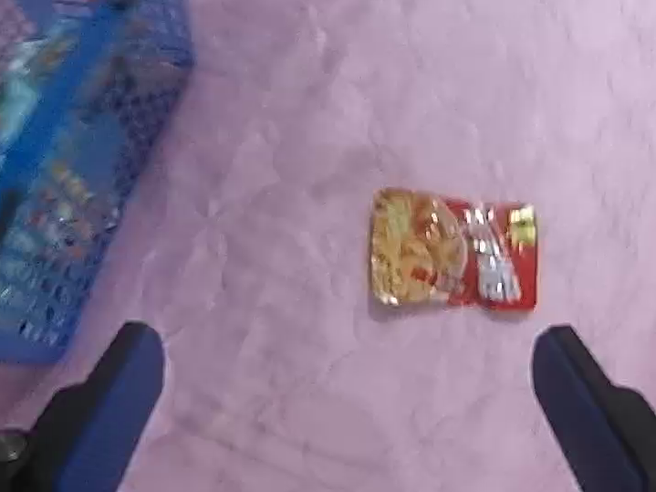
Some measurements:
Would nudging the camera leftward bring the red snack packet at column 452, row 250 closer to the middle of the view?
no
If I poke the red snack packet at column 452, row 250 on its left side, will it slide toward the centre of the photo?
no
